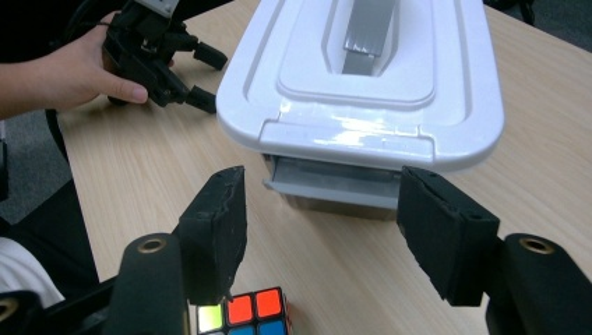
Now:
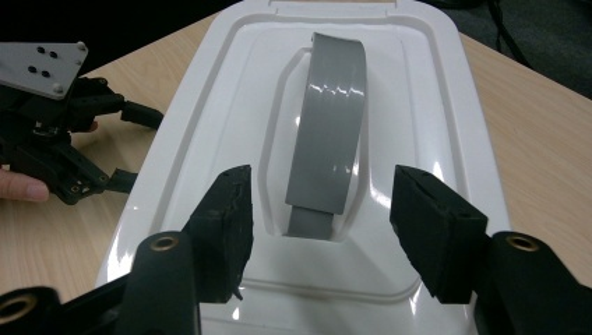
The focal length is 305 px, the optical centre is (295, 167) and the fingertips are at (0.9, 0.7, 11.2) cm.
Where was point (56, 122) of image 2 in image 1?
[156, 43]
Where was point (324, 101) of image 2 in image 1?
out of view
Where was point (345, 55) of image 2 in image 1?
out of view
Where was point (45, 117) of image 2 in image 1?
[150, 37]
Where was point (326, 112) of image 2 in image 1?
out of view
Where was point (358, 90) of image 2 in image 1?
out of view
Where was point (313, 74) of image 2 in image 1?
out of view
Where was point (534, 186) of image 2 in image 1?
[537, 117]
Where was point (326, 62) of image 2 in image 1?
out of view
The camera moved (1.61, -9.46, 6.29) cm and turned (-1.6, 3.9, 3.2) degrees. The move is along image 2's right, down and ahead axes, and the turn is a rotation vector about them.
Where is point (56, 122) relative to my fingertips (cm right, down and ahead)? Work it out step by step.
In image 1: (156, 43)
Lens distortion: small
Without the rotation = (156, 43) rotated by (1.6, -3.9, -3.2) degrees = (121, 37)
Shift in y = 37 - 122 = -85 px
Pixels from centre = 37 - 167 = -130 px
Depth = (focal length * move down - pixels from centre * move ahead) / shift = (305 * (-9.46) - (-130) * 6.29) / (-85) = (-2885.3 - (-817.7)) / (-85) = -2067.6 / (-85) = 24.3 cm
Right of the camera ≈ -19.3 cm
Down from the camera ≈ -3.7 cm
Offset = (right, down, depth) - fingertips = (-19.3, -3.7, 24.3) - (0.9, 0.7, 11.2) = (-20.2, -4.4, 13.1) cm
Is that point where the fingertips would close? no
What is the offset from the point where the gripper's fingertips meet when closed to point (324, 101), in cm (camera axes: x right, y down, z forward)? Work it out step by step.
In image 1: out of view, so can't triangulate
Estimated depth ≈ 12.8 cm
Right of the camera = (x - centre x) * depth / focal length = (324 - 295) * 12.8 / 305 = 1.2 cm
Down from the camera = (y - centre y) * depth / focal length = (101 - 167) * 12.8 / 305 = -2.8 cm
Offset = (right, down, depth) - fingertips = (1.2, -2.8, 12.8) - (0.9, 0.7, 11.2) = (0.3, -3.5, 1.6) cm
Is that point where the fingertips would close? no
